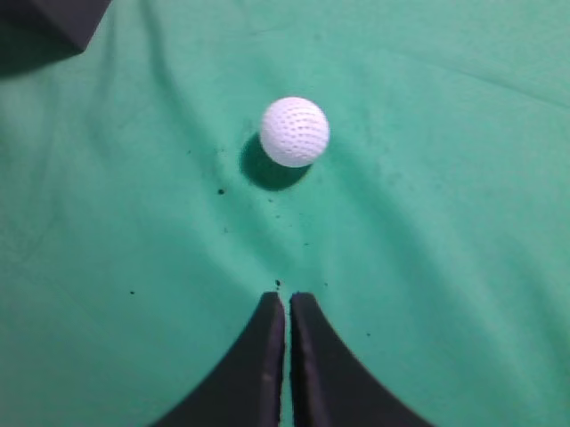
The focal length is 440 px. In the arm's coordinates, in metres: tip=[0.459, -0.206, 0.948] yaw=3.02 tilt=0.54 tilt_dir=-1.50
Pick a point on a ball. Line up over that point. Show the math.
Ball: pixel (295, 132)
Where the gripper would land: (304, 265)
Error right in the image ≈ -0.004 m
Error up in the image ≈ 0.073 m
Image right, in the arm's axes = (cos(yaw), sin(yaw)) = (cos(3.02), sin(3.02)) = (-0.993, 0.121)
Image up, in the arm's axes = (-sin(yaw), cos(yaw)) = (-0.121, -0.993)
Move = error right × image right + error up × image up = -0.004 × (-0.993, 0.121) + 0.073 × (-0.121, -0.993) = (-0.005, -0.073) m
New position = tip + move = (0.459, -0.206) + (-0.005, -0.073) = (0.454, -0.279) m
Distance to move = √((-0.005)² + (-0.073)²) = 0.073 m
Already lined up (within 0.02 m)? 0.073 ≥ 0.02, so no
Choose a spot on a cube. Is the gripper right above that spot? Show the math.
Cube: pixel (50, 21)
Where the gripper would land: (304, 265)
Error right in the image ≈ -0.148 m
Error up in the image ≈ 0.143 m
Image right, in the arm's axes = (cos(yaw), sin(yaw)) = (cos(3.02), sin(3.02)) = (-0.993, 0.121)
Image up, in the arm's axes = (-sin(yaw), cos(yaw)) = (-0.121, -0.993)
Move = error right × image right + error up × image up = -0.148 × (-0.993, 0.121) + 0.143 × (-0.121, -0.993) = (0.130, -0.160) m
New position = tip + move = (0.459, -0.206) + (0.130, -0.160) = (0.589, -0.366) m
Distance to move = √(0.130² + (-0.160)²) = 0.206 m
Lined up (within 0.02 m)? 0.206 ≥ 0.02, so no
